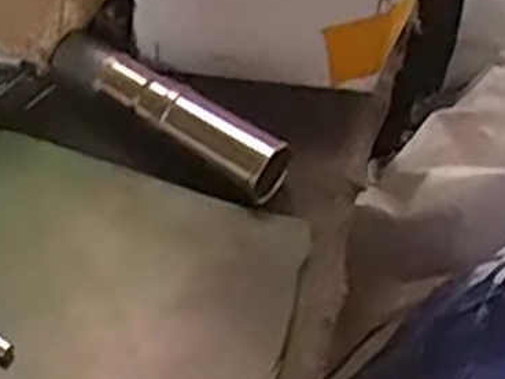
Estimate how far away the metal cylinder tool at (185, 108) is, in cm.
43.9
